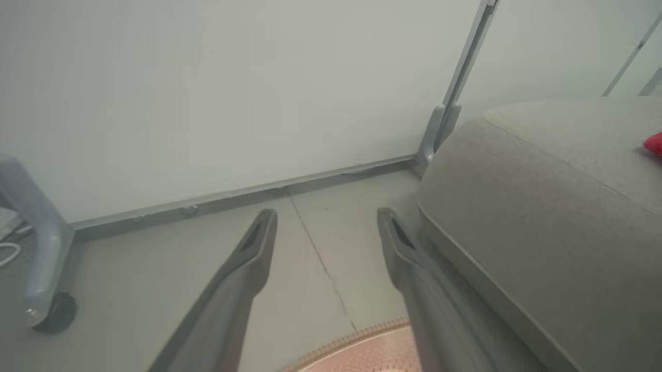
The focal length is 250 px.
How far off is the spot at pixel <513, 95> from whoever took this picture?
around 87.3 cm

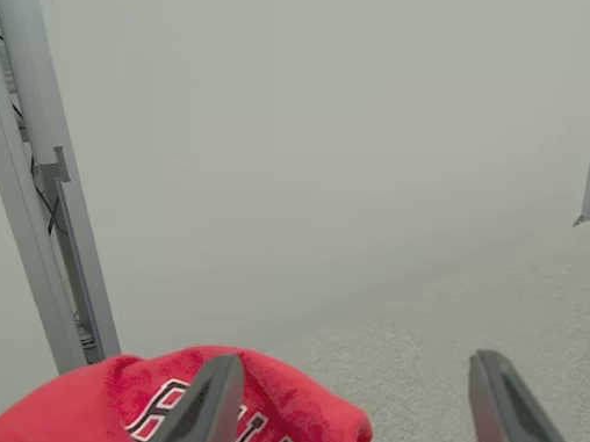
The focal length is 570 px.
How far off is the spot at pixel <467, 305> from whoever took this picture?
around 43.3 cm

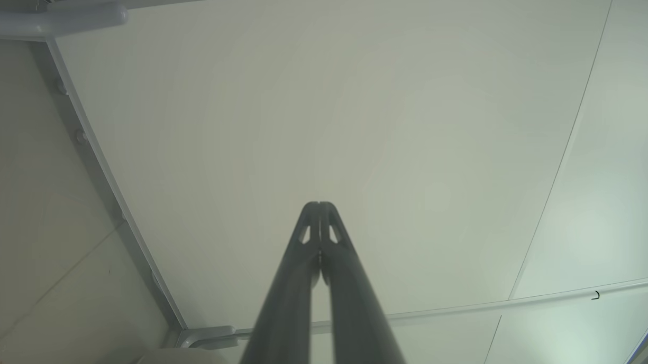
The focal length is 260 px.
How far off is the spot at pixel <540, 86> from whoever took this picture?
around 58.7 cm

